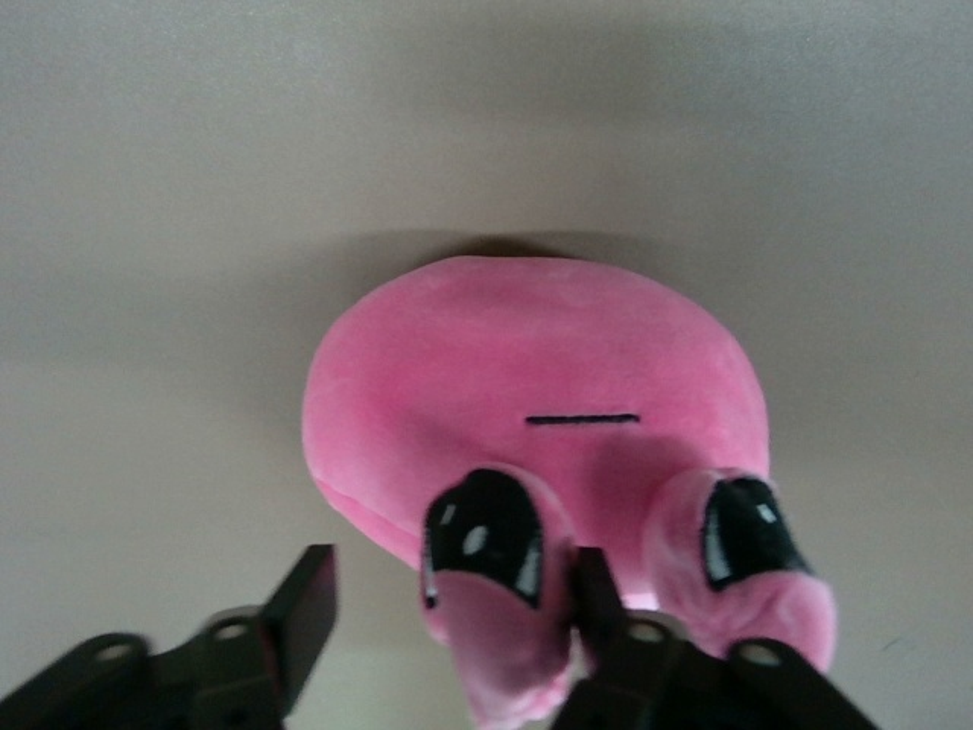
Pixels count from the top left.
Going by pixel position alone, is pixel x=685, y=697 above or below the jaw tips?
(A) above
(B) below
B
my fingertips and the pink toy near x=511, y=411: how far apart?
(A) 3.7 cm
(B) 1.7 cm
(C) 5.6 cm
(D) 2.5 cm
C
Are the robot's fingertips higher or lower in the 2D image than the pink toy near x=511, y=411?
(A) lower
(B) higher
A
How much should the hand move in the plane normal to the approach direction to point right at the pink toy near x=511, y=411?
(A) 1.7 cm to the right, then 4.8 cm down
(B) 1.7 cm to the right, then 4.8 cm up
B
